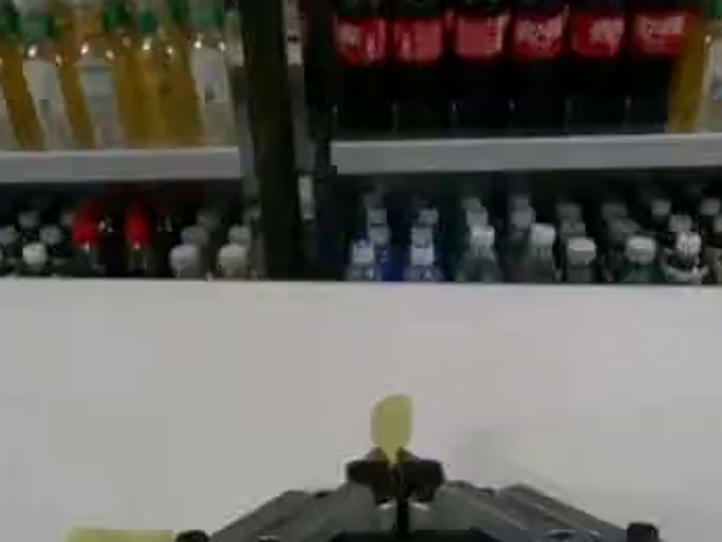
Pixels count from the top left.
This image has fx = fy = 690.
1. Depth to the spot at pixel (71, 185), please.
45.9 inches.
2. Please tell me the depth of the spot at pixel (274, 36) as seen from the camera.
29.9 inches.
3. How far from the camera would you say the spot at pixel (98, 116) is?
35.9 inches.
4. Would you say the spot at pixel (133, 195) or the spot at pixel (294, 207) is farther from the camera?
The spot at pixel (133, 195).
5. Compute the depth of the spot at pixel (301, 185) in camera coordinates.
32.9 inches.
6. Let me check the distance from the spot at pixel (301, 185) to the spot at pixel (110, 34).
12.4 inches.
